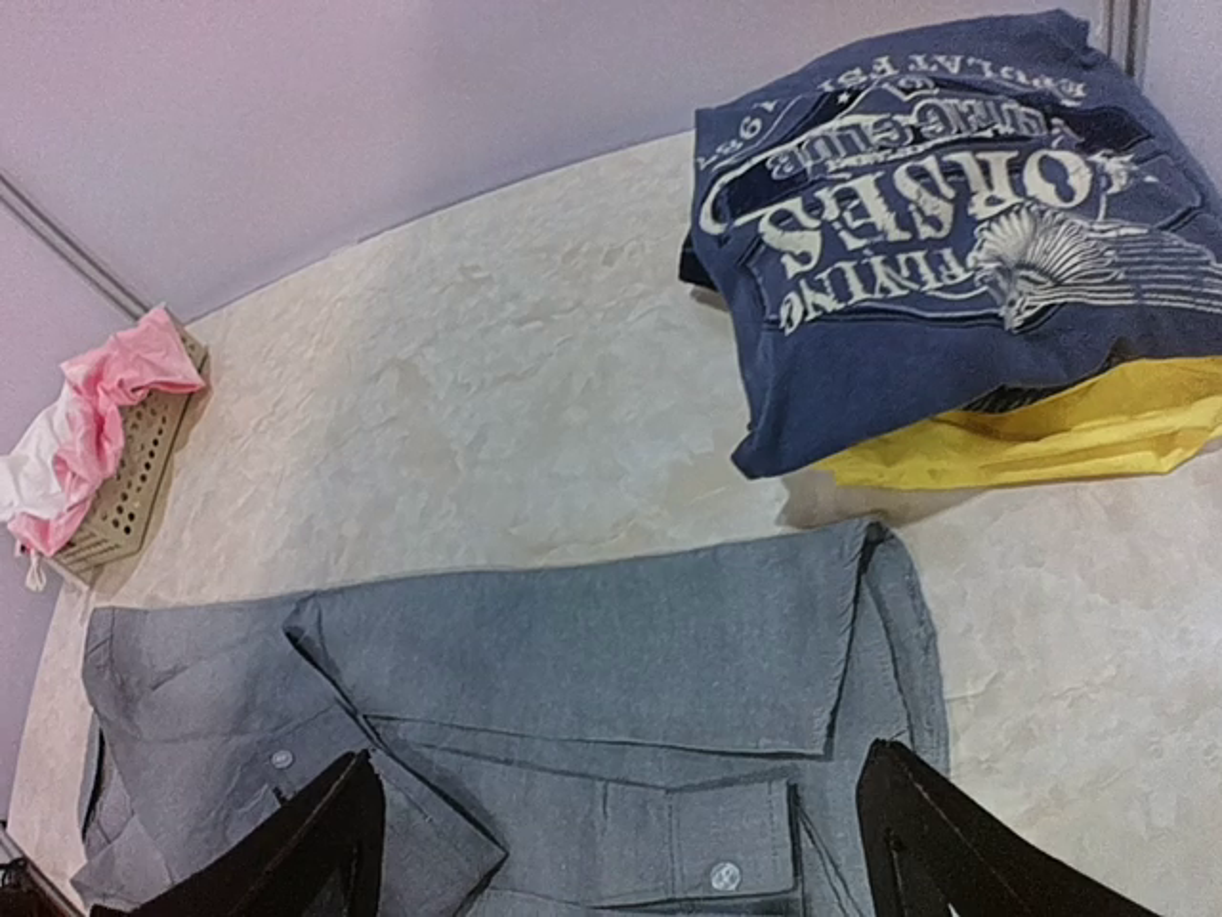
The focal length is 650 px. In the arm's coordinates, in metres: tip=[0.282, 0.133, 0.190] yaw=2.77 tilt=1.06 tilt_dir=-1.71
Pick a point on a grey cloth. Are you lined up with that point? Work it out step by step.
Grey cloth: at (625, 736)
Where the gripper would land if lowered straight down: (786, 806)
Gap right in the picture ≈ -0.071 m
Gap up in the picture ≈ 0.038 m
Picture right, in the arm's axes = (cos(yaw), sin(yaw)) = (cos(2.77), sin(2.77)) = (-0.932, 0.363)
Picture up, in the arm's axes = (-sin(yaw), cos(yaw)) = (-0.363, -0.932)
Move = gap right · picture right + gap up · picture up = -0.071 · (-0.932, 0.363) + 0.038 · (-0.363, -0.932) = (0.052, -0.061) m
Goal = tip + move = (0.282, 0.133) + (0.052, -0.061) = (0.334, 0.072) m
Length of the move = √(0.052² + (-0.061)²) = 0.080 m
Lined up (within 0.02 m)? 0.080 ≥ 0.02, so no
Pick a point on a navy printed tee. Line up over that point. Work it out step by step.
Navy printed tee: at (948, 218)
Where the gripper would land if lowered straight down: (786, 806)
Gap right in the picture ≈ 0.117 m
Gap up in the picture ≈ 0.207 m
Picture right, in the arm's axes = (cos(yaw), sin(yaw)) = (cos(2.77), sin(2.77)) = (-0.932, 0.363)
Picture up, in the arm's axes = (-sin(yaw), cos(yaw)) = (-0.363, -0.932)
Move = gap right · picture right + gap up · picture up = 0.117 · (-0.932, 0.363) + 0.207 · (-0.363, -0.932) = (-0.184, -0.150) m
Goal = tip + move = (0.282, 0.133) + (-0.184, -0.150) = (0.098, -0.017) m
Length of the move = √((-0.184)² + (-0.150)²) = 0.237 m
Lined up to begin with (within 0.02 m)? 0.237 ≥ 0.02, so no
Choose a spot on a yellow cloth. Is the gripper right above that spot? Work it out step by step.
Yellow cloth: at (1142, 415)
Where the gripper would land if lowered straight down: (786, 806)
Gap right in the picture ≈ 0.197 m
Gap up in the picture ≈ 0.135 m
Picture right, in the arm's axes = (cos(yaw), sin(yaw)) = (cos(2.77), sin(2.77)) = (-0.932, 0.363)
Picture up, in the arm's axes = (-sin(yaw), cos(yaw)) = (-0.363, -0.932)
Move = gap right · picture right + gap up · picture up = 0.197 · (-0.932, 0.363) + 0.135 · (-0.363, -0.932) = (-0.233, -0.054) m
Goal = tip + move = (0.282, 0.133) + (-0.233, -0.054) = (0.049, 0.079) m
Length of the move = √((-0.233)² + (-0.054)²) = 0.239 m
Lined up (within 0.02 m)? 0.239 ≥ 0.02, so no
